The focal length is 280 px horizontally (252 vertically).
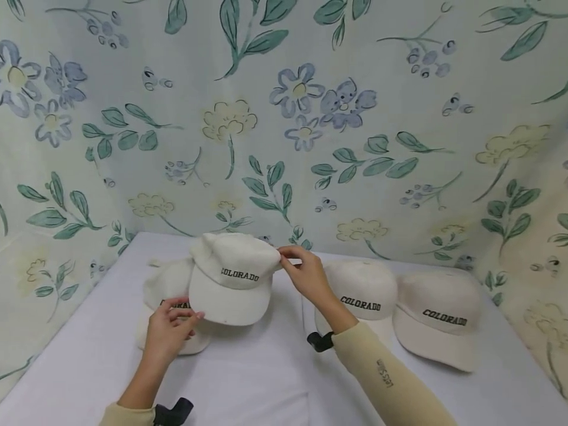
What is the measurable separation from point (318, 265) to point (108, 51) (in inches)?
24.45

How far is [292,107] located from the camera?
1.932ft

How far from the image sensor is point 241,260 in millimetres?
534

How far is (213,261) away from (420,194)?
1.734 ft

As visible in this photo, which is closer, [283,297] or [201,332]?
[201,332]

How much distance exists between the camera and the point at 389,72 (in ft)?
1.782

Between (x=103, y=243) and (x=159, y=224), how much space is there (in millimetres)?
167

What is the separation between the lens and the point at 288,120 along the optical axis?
0.606 metres

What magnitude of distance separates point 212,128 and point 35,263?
45.8cm

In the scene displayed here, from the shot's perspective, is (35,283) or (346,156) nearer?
(35,283)

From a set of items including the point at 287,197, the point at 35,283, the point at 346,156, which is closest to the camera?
the point at 35,283

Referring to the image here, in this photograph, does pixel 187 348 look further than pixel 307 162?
No

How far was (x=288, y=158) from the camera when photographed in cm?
66.3

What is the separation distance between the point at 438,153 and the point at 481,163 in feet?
0.322

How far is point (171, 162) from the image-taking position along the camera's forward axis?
65.2 cm

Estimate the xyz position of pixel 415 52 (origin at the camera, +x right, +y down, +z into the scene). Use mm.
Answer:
(232, -320, 529)

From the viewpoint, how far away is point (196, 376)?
0.505 meters

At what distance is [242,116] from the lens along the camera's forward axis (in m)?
0.590

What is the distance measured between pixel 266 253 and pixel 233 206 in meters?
0.244

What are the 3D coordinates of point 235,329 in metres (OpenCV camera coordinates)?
(-0.107, 0.284, 0.600)

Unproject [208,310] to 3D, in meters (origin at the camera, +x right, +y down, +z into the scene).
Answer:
(-0.146, 0.211, 0.528)

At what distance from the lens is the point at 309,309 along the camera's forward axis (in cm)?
67.2

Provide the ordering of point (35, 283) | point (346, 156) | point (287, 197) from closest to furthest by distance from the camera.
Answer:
1. point (35, 283)
2. point (346, 156)
3. point (287, 197)
